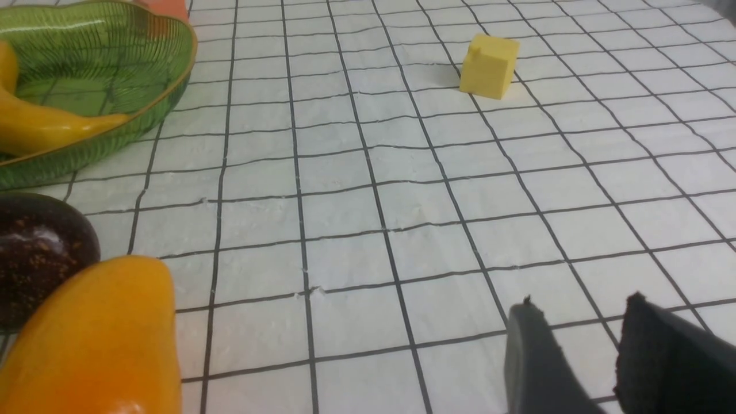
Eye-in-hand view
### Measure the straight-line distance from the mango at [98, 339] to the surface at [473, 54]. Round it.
Looks like 34 cm.

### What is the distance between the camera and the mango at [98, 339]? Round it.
Maybe 20 cm.

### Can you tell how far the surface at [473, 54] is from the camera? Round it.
I'd estimate 42 cm.

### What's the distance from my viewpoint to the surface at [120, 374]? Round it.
Depth: 19 cm.

